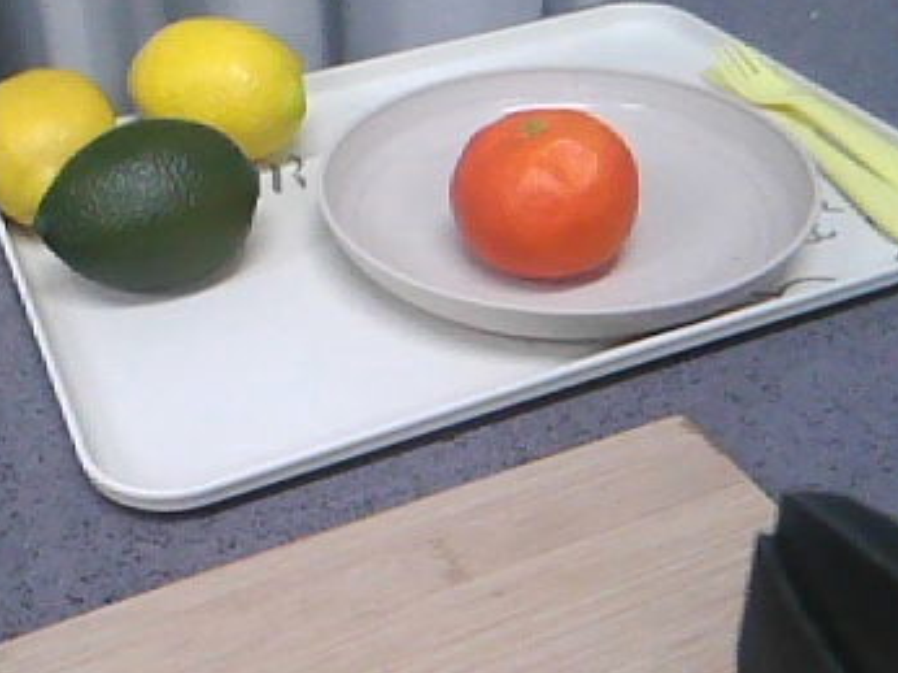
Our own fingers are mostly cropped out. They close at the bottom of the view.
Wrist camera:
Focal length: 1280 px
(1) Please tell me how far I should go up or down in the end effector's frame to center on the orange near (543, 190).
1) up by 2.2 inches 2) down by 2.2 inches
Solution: 2
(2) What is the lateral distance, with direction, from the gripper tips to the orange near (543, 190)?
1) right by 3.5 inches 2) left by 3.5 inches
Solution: 1
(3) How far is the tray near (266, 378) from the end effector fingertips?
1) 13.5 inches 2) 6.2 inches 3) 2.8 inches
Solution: 1
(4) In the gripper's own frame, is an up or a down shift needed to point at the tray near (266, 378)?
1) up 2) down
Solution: 2
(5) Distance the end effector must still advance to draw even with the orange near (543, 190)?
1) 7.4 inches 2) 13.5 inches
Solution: 2
